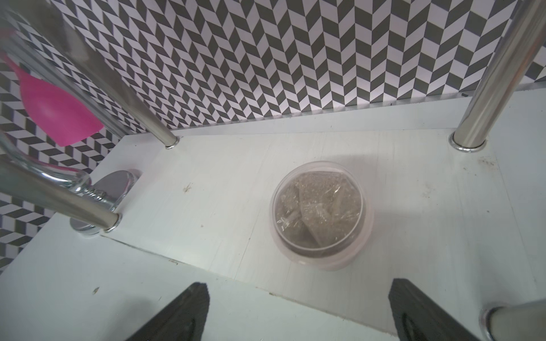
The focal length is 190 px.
is the tub seen at (320, 214) on the gripper's right side
Answer yes or no.

yes

With 80 millimetres more along my pointing direction, would I still be short of the tub seen at (320, 214)? Answer yes or no.

no

Vertical offset of the tub seen at (320, 214) w.r.t. gripper axis, end-effector frame. Give it in mm. A rough figure will do. Digits only. Use signs: + is down.

-5

